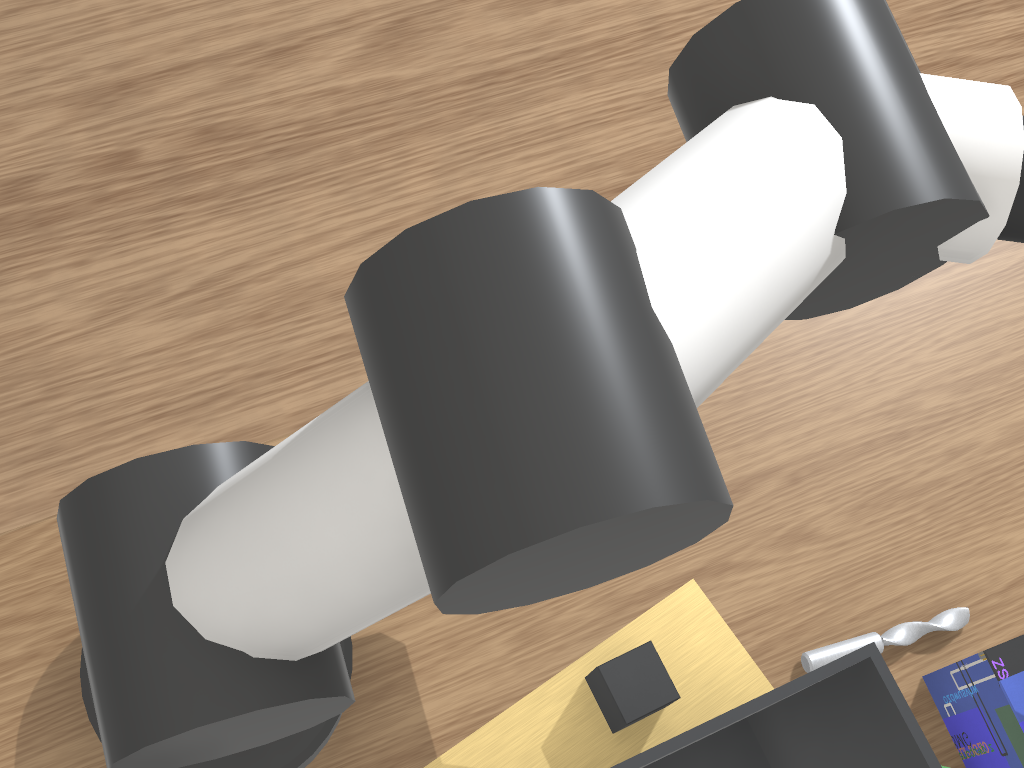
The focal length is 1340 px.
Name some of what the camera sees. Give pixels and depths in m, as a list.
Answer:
- block (632, 686): 0.674 m

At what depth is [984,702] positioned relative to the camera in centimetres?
68.0

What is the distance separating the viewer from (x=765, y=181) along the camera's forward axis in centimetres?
48.1

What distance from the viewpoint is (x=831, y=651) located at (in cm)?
71.9

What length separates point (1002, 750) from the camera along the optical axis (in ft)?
2.223

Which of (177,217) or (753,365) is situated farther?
(177,217)

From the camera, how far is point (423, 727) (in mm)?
684

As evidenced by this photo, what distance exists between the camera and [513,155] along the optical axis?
1.791m

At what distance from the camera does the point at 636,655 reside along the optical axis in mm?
680

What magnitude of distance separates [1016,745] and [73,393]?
1.203 meters

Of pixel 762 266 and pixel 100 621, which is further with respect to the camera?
pixel 100 621

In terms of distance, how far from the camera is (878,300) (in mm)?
821

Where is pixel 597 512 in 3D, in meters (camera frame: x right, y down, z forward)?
(0.024, 0.036, 0.377)

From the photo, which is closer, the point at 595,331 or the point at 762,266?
the point at 595,331

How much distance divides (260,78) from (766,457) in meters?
1.203

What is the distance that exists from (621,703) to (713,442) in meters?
0.171

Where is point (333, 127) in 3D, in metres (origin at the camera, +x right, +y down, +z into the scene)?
(-0.235, -0.338, 1.766)

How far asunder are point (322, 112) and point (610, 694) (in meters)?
1.252
